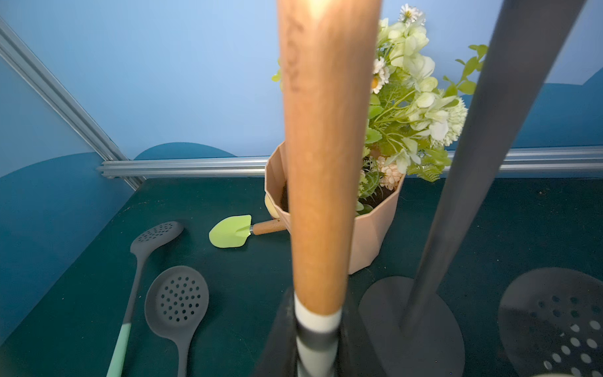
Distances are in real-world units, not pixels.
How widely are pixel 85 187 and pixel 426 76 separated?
2.563ft

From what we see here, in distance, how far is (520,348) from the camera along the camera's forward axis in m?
0.213

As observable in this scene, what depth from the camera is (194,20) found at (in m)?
0.369

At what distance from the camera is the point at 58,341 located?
432 mm

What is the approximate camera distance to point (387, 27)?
0.699ft

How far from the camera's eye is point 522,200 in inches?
16.17

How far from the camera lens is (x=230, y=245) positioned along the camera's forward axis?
479 millimetres

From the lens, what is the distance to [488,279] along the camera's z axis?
1.136 feet

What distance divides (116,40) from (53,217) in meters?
0.407

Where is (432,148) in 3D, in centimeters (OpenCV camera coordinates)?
(15.9, -4.6, 26.2)

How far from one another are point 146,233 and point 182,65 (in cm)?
34.3

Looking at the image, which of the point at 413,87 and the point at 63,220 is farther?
the point at 63,220

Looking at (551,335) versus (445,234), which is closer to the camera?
(445,234)

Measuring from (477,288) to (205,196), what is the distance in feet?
1.975

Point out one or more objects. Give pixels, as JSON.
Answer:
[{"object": "blurred wooden handle", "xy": [323, 159]}]

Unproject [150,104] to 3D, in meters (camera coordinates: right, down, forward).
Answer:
(-0.348, -0.183, 0.513)

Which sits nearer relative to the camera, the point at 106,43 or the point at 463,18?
the point at 463,18

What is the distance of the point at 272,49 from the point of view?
0.376 m
